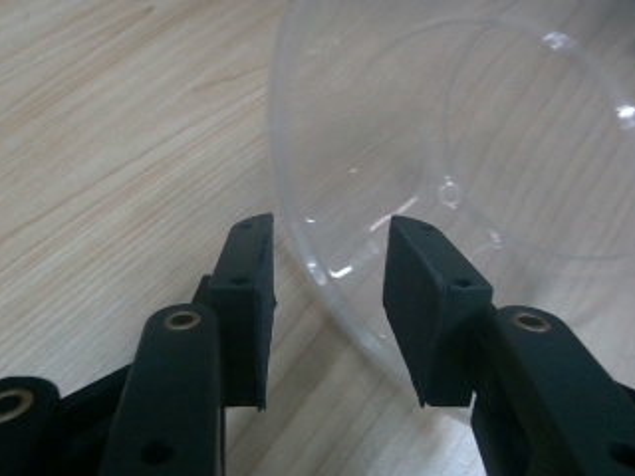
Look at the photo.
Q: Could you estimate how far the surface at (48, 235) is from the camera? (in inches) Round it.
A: 6in
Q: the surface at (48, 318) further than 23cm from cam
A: no
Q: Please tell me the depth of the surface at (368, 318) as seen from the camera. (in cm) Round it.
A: 14cm
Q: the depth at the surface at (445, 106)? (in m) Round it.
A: 0.19m
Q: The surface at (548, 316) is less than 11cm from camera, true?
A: yes
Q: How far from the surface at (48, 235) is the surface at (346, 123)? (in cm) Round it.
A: 12cm
